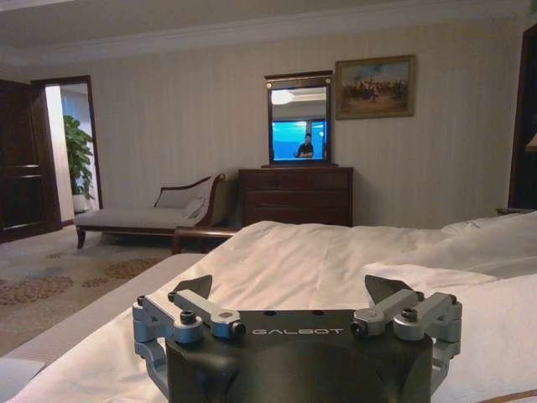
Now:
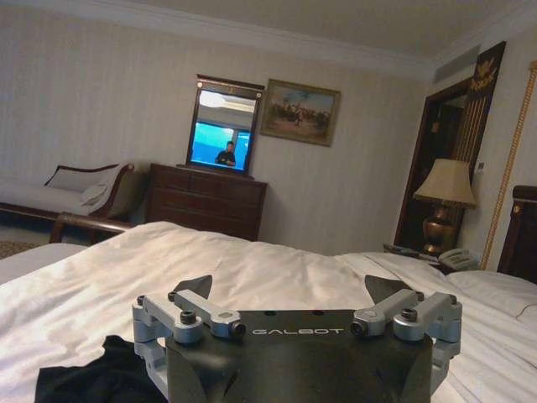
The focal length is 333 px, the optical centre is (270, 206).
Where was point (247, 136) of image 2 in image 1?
[321, 125]
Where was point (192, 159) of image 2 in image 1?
[275, 158]
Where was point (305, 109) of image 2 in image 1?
[379, 83]
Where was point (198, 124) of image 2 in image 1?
[274, 124]
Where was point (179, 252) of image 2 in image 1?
[287, 246]
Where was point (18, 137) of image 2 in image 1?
[127, 170]
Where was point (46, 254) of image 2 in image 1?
[172, 265]
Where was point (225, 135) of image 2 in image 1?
[301, 128]
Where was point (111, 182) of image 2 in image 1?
[207, 194]
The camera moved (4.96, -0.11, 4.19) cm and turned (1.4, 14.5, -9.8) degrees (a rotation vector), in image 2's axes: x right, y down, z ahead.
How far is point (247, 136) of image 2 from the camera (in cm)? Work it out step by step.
Same point in image 1: (321, 125)
Lens distortion: small
Without the rotation = (321, 125) rotated by (-1.4, -14.5, 9.8) degrees = (249, 137)
Shift in x = 249 - 247 = 2 px, too small to triangulate
Estimated depth ~ 359.2 cm
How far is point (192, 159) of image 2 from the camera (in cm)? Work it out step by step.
Same point in image 1: (275, 158)
Lens distortion: small
Without the rotation = (275, 158) rotated by (-1.4, -14.5, 9.8) degrees = (197, 159)
Shift in x = 197 - 192 = 5 px, too small to triangulate
Estimated depth ~ 359.6 cm
